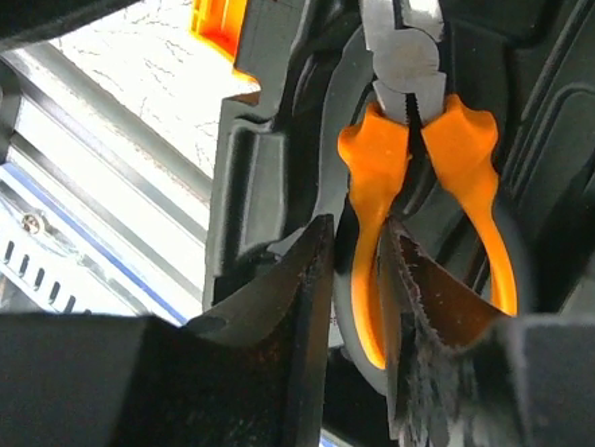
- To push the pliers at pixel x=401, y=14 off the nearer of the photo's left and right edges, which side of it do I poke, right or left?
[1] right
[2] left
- [2]
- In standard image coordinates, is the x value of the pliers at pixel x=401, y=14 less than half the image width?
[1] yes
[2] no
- [2]
